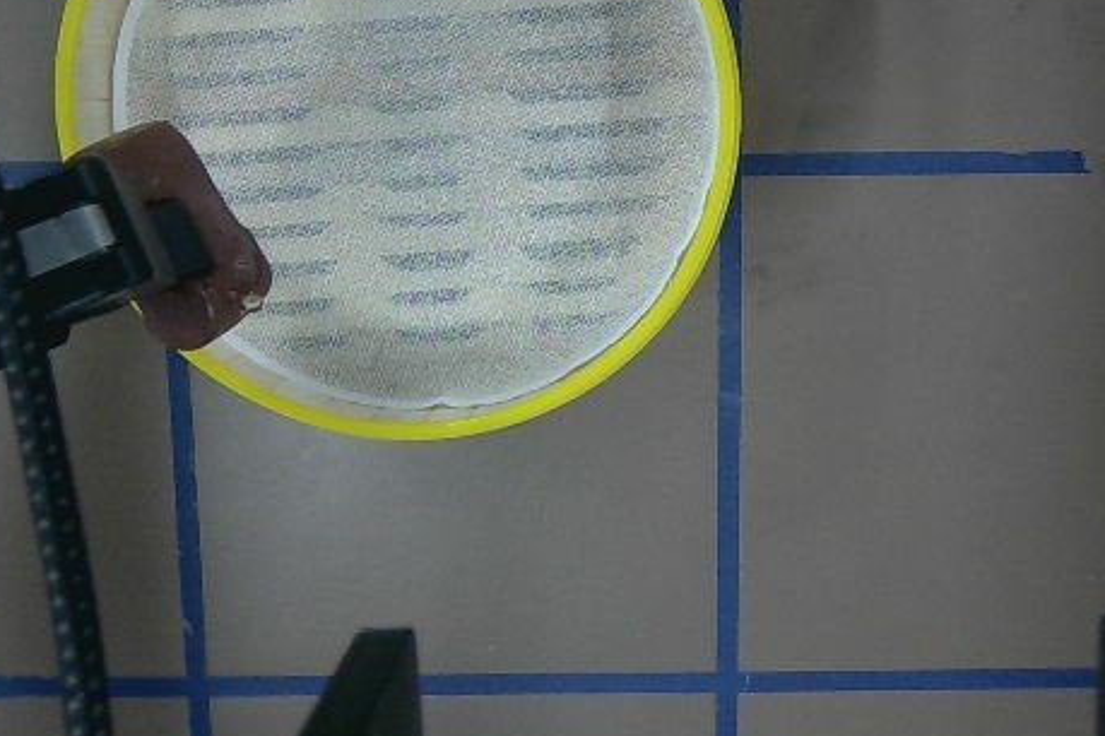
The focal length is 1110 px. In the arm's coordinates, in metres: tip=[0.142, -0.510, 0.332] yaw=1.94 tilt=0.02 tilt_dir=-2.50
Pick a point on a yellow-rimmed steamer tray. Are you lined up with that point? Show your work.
Yellow-rimmed steamer tray: pixel (429, 27)
Spot straight below the gripper: (702, 311)
Offset right in the picture: about -0.098 m
Offset up in the picture: about 0.116 m
Picture right, in the arm's axes = (cos(yaw), sin(yaw)) = (cos(1.94), sin(1.94)) = (-0.361, 0.933)
Picture up, in the arm's axes = (-sin(yaw), cos(yaw)) = (-0.933, -0.361)
Move = offset right * picture right + offset up * picture up = -0.098 * (-0.361, 0.933) + 0.116 * (-0.933, -0.361) = (-0.073, -0.133) m
New position = tip + move = (0.142, -0.510) + (-0.073, -0.133) = (0.069, -0.643) m
Distance to move = sqrt((-0.073)^2 + (-0.133)^2) = 0.152 m
Lined up (within 0.02 m)? 0.152 >= 0.02, so no
